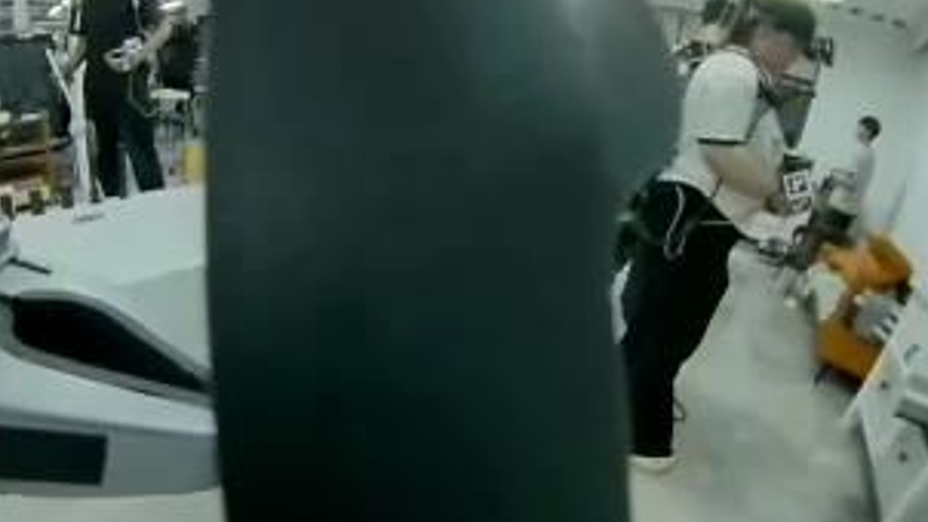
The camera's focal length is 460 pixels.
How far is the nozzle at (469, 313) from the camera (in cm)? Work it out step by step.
Actual size ≈ 5.6 cm
Edge pixels: (209, 300), (611, 321)
Apparent size = sqrt((611 - 209)^2 + (321 - 300)^2) = 403 px
Distance from the camera = focal length * actual size / apparent size = 460 * 5.6 / 403 = 6.4 cm
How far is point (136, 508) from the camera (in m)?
1.07
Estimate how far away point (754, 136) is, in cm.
105.0
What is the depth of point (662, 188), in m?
1.22
